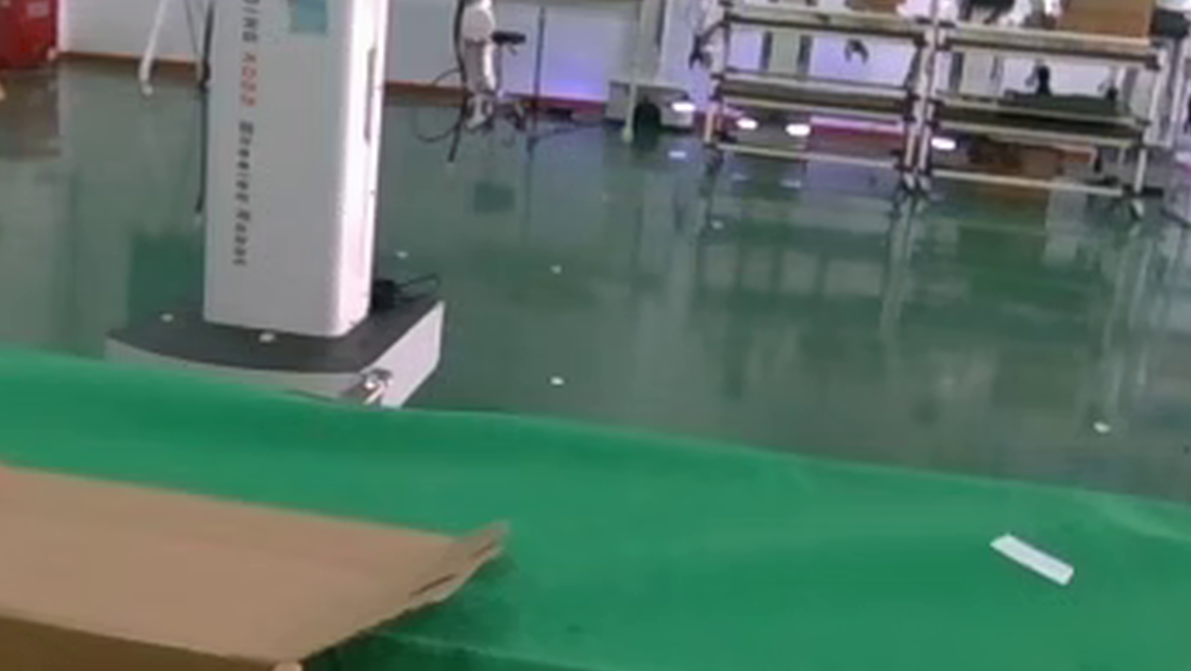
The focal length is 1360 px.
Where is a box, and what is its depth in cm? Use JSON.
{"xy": [1092, 8], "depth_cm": 581.9}
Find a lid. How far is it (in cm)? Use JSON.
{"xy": [199, 572], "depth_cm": 56.8}
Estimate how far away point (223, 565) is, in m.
0.588
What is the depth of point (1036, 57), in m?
5.891
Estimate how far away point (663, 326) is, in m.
3.887
